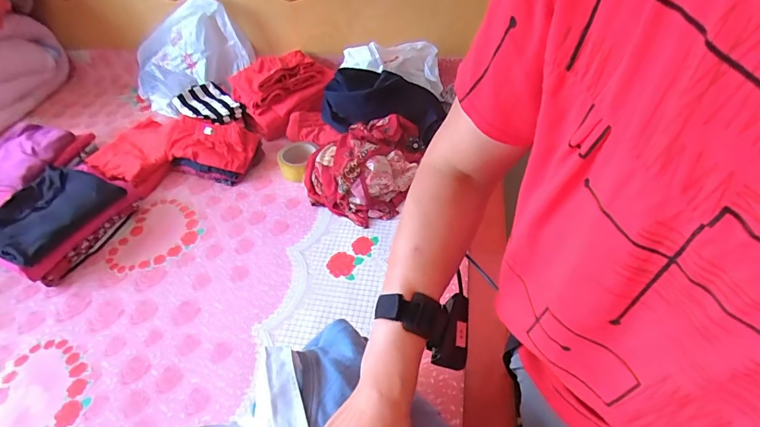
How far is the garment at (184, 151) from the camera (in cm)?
94.6
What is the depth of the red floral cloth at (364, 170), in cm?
87.5
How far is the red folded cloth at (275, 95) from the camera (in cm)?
103.6
